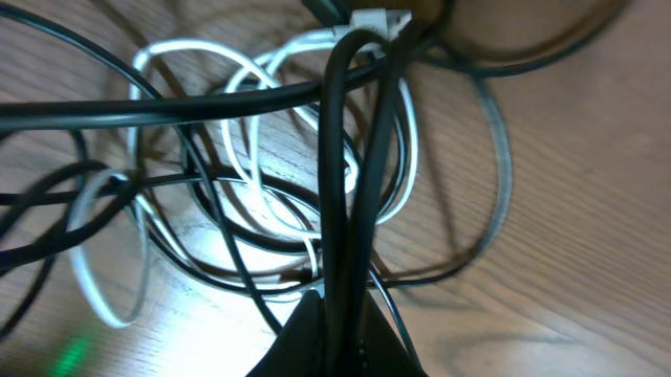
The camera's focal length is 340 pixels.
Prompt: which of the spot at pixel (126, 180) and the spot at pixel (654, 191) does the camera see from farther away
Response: the spot at pixel (654, 191)

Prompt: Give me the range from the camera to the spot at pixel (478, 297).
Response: 21.3 centimeters

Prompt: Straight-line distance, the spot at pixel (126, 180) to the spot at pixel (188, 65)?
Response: 6.1 centimeters

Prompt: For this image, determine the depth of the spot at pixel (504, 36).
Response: 14.7 centimeters

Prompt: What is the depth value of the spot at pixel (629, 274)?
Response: 21.0 centimeters

